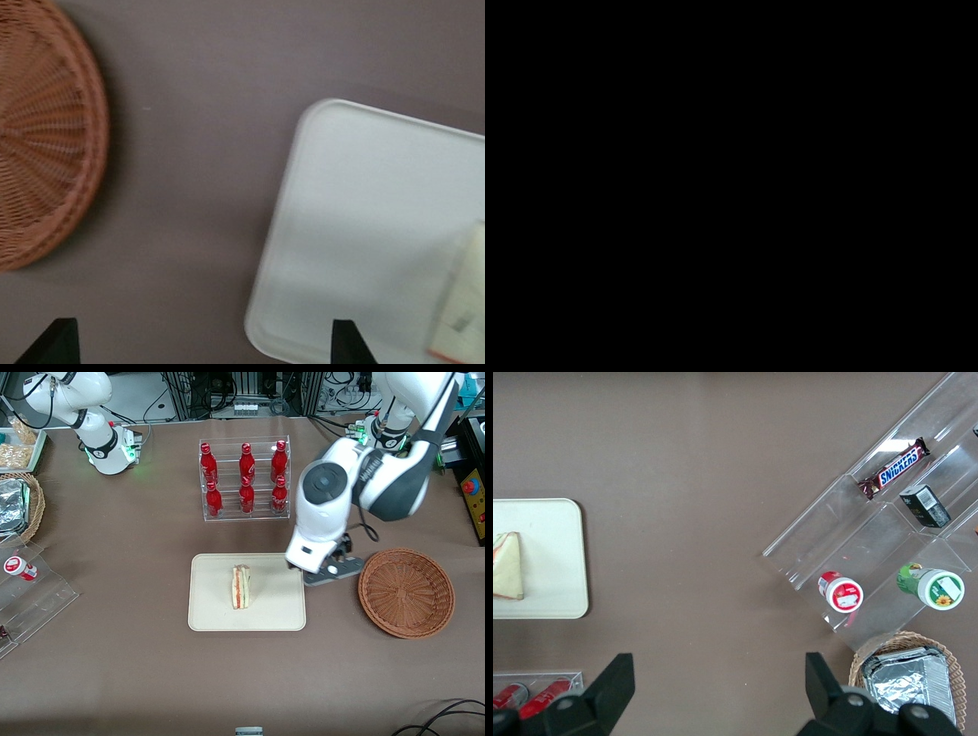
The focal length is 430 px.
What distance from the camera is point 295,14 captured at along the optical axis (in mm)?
403

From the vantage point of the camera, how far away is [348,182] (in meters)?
0.409

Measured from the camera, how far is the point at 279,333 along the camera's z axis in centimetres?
43.6

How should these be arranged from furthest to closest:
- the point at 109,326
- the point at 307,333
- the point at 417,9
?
the point at 109,326, the point at 307,333, the point at 417,9

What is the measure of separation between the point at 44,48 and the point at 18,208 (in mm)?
168

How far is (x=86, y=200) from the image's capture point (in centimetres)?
39.6

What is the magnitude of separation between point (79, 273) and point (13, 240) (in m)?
0.075

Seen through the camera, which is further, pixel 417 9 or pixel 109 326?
pixel 109 326

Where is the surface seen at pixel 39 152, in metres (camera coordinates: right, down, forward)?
(-0.209, -0.031, 0.439)

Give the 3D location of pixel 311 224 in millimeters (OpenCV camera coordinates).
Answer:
(67, 42, 419)

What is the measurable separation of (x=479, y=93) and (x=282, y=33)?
0.613 ft

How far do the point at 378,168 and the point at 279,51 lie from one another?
14.5 cm

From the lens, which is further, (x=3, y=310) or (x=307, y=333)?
(x=3, y=310)

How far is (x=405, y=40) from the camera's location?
15.39 inches

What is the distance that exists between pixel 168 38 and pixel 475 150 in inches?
12.14

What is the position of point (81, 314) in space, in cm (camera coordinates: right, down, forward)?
(-17.8, 14.6, 46.9)

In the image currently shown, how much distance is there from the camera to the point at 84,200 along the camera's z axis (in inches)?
15.55

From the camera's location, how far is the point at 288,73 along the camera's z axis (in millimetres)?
409

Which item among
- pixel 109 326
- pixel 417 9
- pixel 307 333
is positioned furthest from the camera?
pixel 109 326

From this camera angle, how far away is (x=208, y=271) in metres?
0.442

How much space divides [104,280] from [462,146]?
0.383 m

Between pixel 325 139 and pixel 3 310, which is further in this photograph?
pixel 3 310

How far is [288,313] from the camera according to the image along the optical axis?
0.432m
